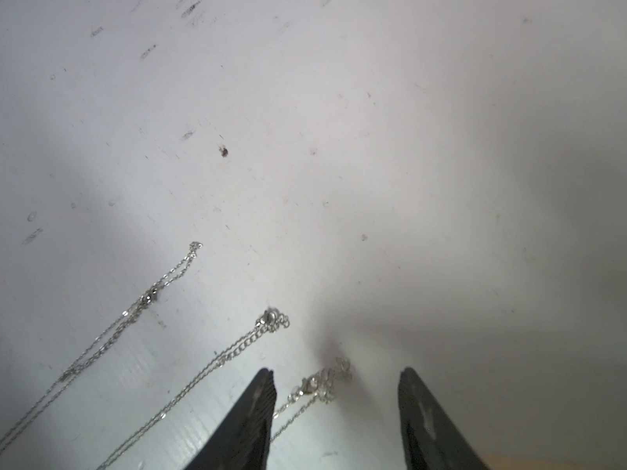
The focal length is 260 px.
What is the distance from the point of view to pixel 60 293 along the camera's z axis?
14.7 cm

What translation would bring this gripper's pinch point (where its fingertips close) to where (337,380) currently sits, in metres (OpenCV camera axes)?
(0.002, 0.012, 0.024)

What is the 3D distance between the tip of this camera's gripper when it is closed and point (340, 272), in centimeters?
4.7

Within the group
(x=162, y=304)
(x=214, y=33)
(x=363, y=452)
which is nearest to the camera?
(x=363, y=452)

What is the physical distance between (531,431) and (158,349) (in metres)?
0.170

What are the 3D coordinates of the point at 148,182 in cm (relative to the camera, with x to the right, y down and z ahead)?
(-9.0, -2.7, 15.3)

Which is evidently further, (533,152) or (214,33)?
(214,33)

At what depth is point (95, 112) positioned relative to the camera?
167 millimetres

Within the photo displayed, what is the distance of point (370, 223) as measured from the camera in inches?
5.17

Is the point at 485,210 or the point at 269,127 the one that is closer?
the point at 485,210

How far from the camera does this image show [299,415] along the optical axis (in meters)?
0.119

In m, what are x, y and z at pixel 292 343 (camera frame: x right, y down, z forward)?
(-0.009, 0.047, 0.126)

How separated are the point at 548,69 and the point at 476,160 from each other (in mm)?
67

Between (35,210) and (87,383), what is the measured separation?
3.67 inches

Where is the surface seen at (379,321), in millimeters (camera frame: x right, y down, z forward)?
(31, 38, 122)

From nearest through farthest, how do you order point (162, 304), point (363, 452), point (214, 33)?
point (363, 452)
point (162, 304)
point (214, 33)

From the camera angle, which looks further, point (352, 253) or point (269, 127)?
point (269, 127)

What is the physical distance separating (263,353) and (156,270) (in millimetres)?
68

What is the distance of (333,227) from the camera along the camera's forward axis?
134mm

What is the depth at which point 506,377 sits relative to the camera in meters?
0.110

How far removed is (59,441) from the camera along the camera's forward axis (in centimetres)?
13.2

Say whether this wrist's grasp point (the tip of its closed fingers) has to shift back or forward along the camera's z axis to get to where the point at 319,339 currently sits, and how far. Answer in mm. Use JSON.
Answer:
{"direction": "forward", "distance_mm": 29}

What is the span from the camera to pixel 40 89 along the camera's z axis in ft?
0.576

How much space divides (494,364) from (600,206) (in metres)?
0.090

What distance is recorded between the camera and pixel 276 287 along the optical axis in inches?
5.19

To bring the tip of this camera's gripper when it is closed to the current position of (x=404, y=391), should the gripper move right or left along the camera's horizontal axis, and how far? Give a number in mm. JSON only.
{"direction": "right", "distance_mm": 21}

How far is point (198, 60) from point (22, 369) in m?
0.176
